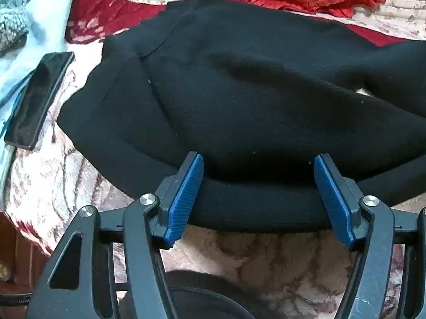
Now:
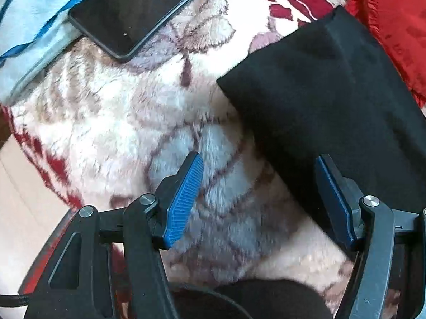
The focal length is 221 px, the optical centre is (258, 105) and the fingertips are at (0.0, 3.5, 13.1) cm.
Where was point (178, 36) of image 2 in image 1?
[51, 115]
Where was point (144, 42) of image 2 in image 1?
[38, 130]
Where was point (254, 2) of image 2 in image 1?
[95, 58]
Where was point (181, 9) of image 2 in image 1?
[53, 98]
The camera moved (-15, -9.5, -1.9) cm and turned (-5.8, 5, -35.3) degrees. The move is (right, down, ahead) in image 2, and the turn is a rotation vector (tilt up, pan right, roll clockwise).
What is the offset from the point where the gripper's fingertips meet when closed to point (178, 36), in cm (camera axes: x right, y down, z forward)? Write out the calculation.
Same point in image 1: (51, 115)
Lens distortion: too large to triangulate
Depth by eye ≈ 16.7 cm
Right of the camera ≈ -6.6 cm
Down from the camera ≈ -5.6 cm
Offset = (right, down, depth) - fingertips = (-6.6, -5.6, 16.7) - (0.0, 3.5, 13.1) = (-6.6, -9.1, 3.6) cm
Would the fingertips close on that exact spot? no
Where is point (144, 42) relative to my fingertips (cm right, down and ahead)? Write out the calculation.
Same point in image 1: (38, 130)
Lens distortion: too large to triangulate
Depth by eye ≈ 15.3 cm
Right of the camera ≈ -9.0 cm
Down from the camera ≈ -5.0 cm
Offset = (right, down, depth) - fingertips = (-9.0, -5.0, 15.3) - (0.0, 3.5, 13.1) = (-9.0, -8.5, 2.2) cm
Would the fingertips close on that exact spot? no
